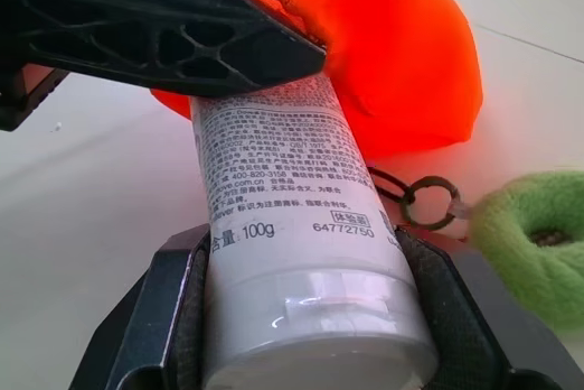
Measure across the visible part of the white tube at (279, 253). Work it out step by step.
Real size ≈ 3.6 cm
Edge pixels: (210, 266), (393, 232)
Size in pixels = √((393 − 210)² + (266 − 232)²) = 186 px
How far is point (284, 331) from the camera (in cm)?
6.4
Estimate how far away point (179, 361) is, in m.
0.062
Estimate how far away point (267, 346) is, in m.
0.064
